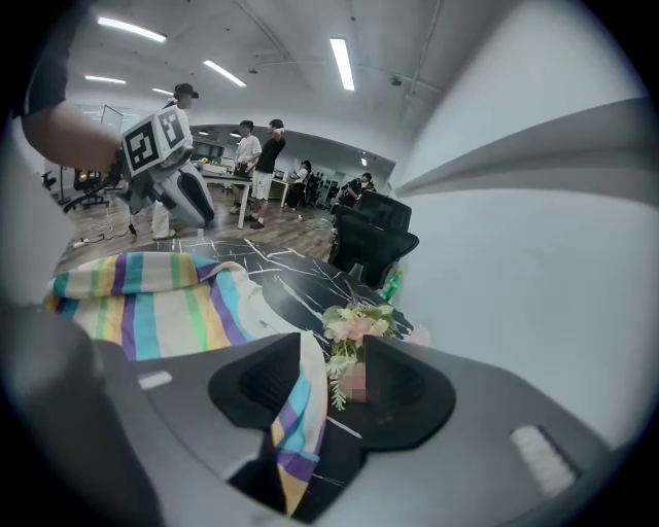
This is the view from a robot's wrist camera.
Given 5 meters, is the spot at pixel (275, 241) nearer the camera than that? (yes/no) yes
farther from camera: the spot at pixel (401, 180) than the spot at pixel (342, 386)? (yes/no) yes
Roughly how far is the spot at pixel (236, 209) from the spot at pixel (300, 137) in the actual scene (meters)? Just the number. 3.09
